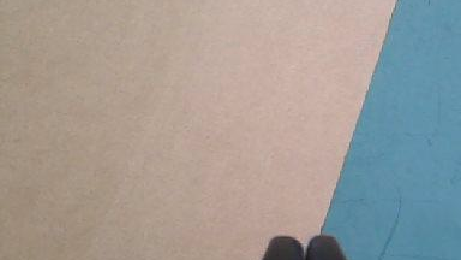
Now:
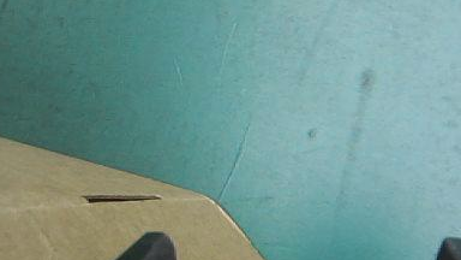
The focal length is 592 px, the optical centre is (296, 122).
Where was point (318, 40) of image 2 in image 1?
out of view
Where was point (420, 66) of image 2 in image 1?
out of view
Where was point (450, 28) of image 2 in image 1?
out of view
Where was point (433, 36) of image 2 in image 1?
out of view
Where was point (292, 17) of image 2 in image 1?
out of view
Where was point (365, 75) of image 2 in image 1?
out of view
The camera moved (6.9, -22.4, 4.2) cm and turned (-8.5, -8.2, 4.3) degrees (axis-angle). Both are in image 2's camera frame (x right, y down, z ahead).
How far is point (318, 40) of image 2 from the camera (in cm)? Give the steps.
Same point in image 1: out of view, so can't triangulate
Depth by eye: about 29.1 cm
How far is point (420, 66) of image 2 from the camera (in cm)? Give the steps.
Same point in image 1: out of view, so can't triangulate
Depth by eye: about 28.4 cm
